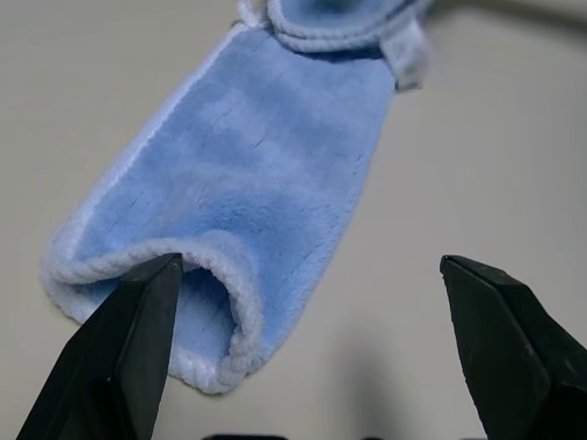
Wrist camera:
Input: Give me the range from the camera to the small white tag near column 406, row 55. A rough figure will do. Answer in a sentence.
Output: Seen from the camera, the small white tag near column 406, row 55 lies at a depth of 0.22 m.
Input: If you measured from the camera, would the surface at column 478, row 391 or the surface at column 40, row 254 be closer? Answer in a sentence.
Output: In the depth comparison of the surface at column 478, row 391 and the surface at column 40, row 254, the closer one is the surface at column 478, row 391.
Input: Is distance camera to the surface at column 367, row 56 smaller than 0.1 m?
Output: no
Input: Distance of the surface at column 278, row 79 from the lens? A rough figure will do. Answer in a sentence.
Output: The camera sees the surface at column 278, row 79 at a depth of 0.21 m.
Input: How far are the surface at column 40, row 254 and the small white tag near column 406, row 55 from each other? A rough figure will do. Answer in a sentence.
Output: The vector from the surface at column 40, row 254 to the small white tag near column 406, row 55 has a length of 0.18 m.
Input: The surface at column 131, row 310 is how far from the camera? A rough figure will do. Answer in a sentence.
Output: The camera sees the surface at column 131, row 310 at a depth of 0.08 m.
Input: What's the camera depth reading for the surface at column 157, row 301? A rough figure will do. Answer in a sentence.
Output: Relative to the camera, the surface at column 157, row 301 sits at a depth of 0.10 m.
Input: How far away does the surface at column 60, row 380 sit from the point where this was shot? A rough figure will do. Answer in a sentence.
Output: Seen from the camera, the surface at column 60, row 380 lies at a depth of 0.07 m.
